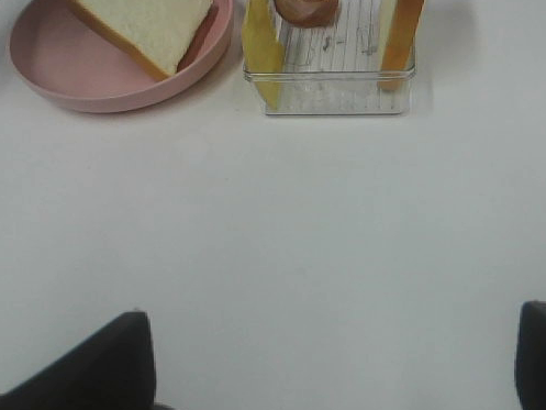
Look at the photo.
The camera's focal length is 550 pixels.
**Where is the bread near (145, 8) left-right relative to the gripper fingers, and how far? Give it in cm. No need to be exact.**
left by 15

**What's the remaining forward stroke to the bread near (145, 8)? Give it in cm. No need to be exact. Digits only.**
40

